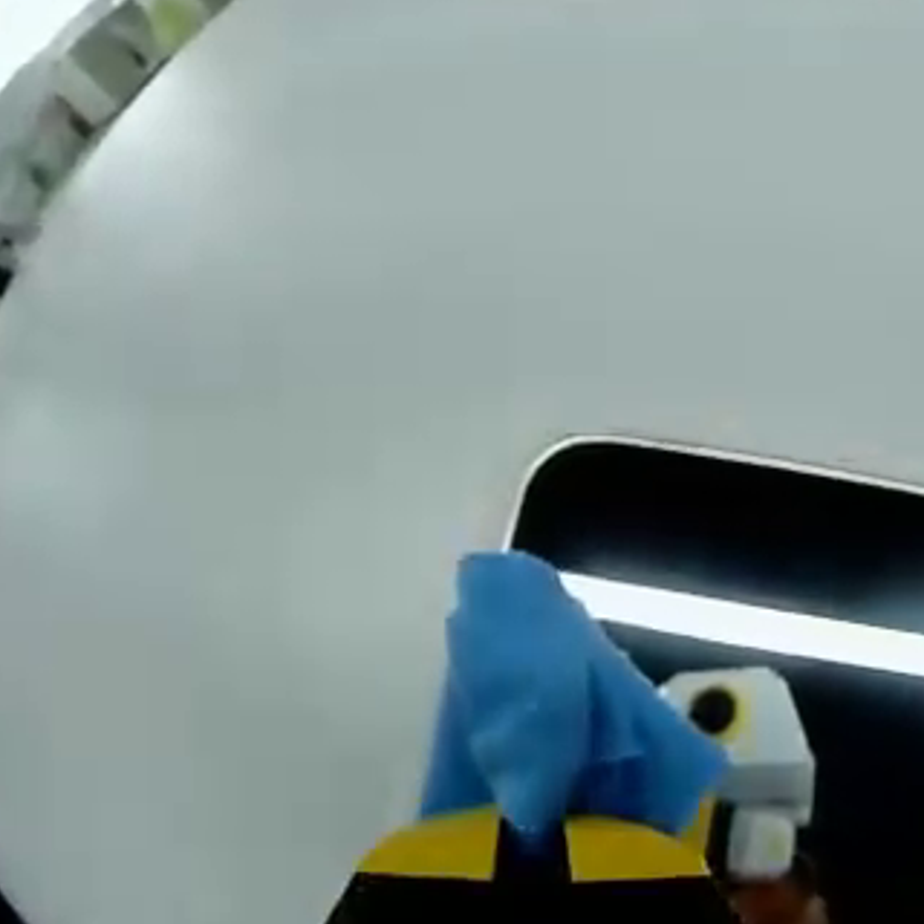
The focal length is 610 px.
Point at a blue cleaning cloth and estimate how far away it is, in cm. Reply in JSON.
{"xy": [555, 729], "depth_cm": 10.2}
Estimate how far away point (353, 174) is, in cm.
23.2
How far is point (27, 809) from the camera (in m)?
0.201
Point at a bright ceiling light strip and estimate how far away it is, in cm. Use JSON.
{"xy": [656, 610], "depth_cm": 13.6}
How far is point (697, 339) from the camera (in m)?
0.155
